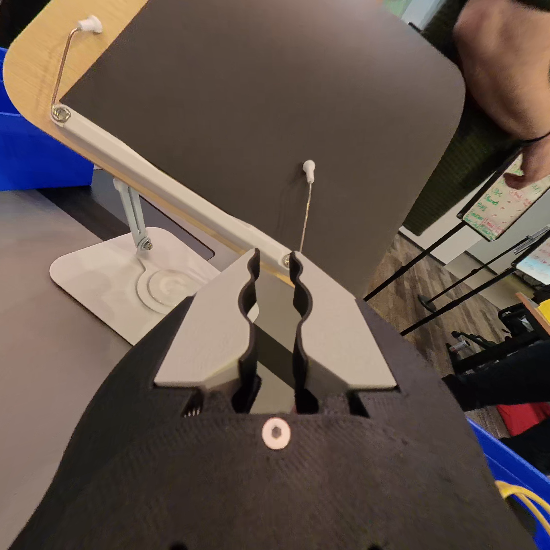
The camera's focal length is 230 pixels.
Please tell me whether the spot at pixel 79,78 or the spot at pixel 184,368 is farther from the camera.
the spot at pixel 79,78
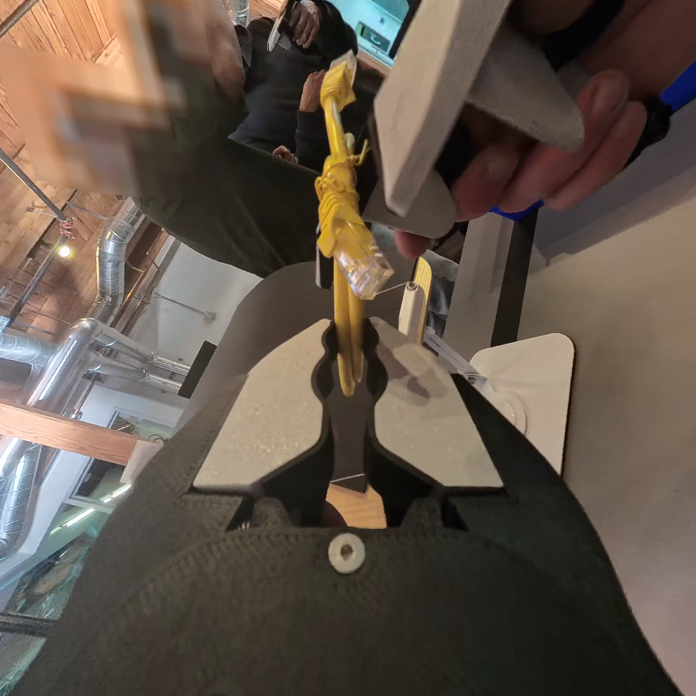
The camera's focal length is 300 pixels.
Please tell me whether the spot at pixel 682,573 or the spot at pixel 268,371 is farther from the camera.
the spot at pixel 682,573
